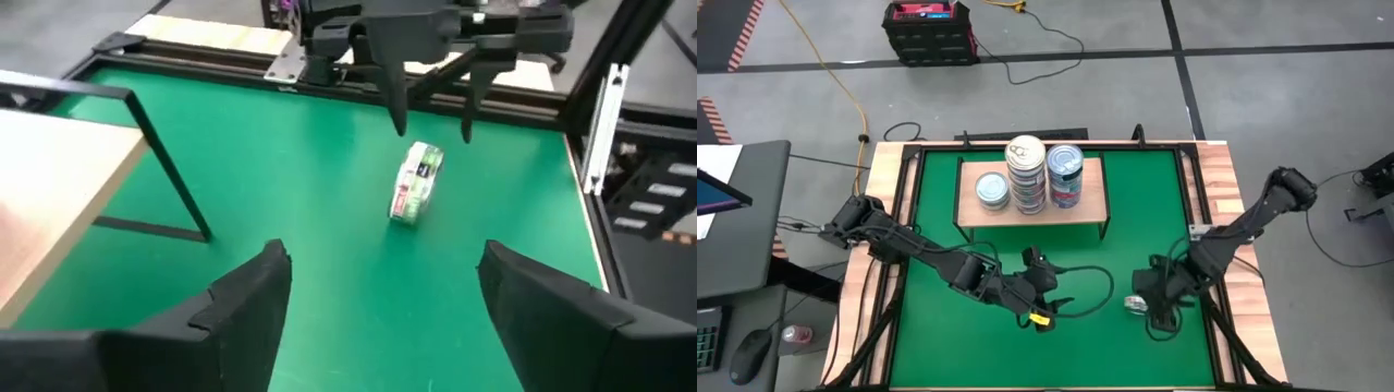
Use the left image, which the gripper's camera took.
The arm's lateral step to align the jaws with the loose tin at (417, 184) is 5.2 cm right.
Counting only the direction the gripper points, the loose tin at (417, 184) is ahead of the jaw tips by 22.9 cm.
